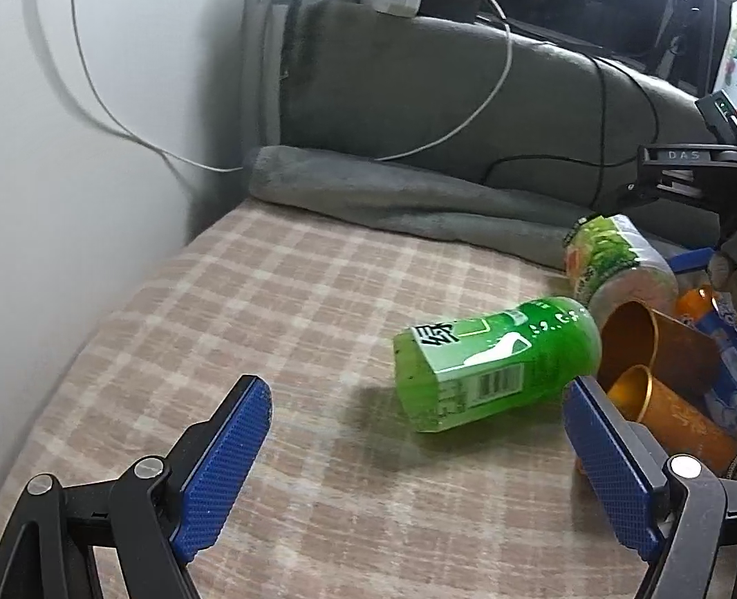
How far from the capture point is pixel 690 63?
32.3 cm

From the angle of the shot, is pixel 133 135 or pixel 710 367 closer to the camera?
pixel 710 367

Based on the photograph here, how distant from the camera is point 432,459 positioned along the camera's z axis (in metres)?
0.218

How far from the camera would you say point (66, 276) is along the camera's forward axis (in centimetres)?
25.9

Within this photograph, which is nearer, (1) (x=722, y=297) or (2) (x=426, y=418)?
(2) (x=426, y=418)

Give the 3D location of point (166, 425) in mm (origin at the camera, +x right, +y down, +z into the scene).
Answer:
(-113, 71, 211)

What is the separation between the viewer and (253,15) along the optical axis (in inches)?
13.99

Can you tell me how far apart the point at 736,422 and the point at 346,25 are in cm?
46.7

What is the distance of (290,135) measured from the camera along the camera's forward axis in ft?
1.384

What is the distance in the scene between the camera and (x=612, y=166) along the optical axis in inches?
13.17

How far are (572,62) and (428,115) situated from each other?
144mm

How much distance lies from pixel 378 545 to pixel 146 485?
0.140m

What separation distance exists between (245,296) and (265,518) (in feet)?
0.544

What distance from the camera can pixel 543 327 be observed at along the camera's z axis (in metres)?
0.223

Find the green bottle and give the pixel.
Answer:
[495, 362]

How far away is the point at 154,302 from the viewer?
28.8 cm

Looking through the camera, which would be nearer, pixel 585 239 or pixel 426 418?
pixel 426 418

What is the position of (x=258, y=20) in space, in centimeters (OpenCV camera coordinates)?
(-12.0, -27.8, 35.6)
